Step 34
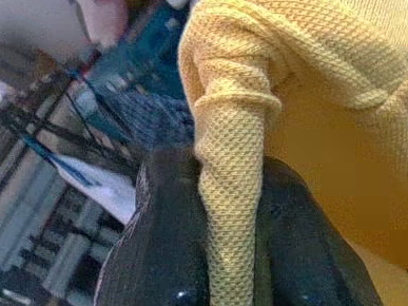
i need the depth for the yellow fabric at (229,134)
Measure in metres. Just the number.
0.069
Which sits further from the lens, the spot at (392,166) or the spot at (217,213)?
spot at (392,166)
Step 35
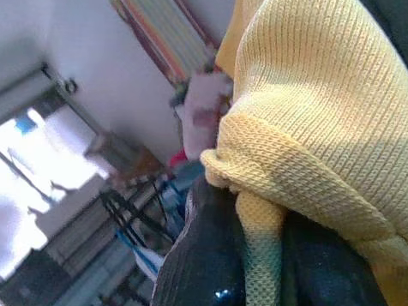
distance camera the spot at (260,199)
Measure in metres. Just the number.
0.065
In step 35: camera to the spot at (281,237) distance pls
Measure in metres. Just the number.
0.064
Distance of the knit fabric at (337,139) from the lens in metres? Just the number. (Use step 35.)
0.064
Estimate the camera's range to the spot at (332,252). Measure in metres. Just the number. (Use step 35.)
0.057
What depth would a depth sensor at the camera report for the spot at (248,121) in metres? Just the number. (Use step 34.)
0.070
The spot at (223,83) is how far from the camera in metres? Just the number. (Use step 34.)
0.071
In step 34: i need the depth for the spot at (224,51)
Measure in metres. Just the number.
0.072
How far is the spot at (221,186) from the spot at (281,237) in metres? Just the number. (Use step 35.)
0.016
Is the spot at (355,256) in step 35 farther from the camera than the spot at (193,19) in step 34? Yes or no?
no
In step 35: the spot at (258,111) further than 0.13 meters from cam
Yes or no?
no
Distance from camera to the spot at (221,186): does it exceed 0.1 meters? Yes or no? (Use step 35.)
no
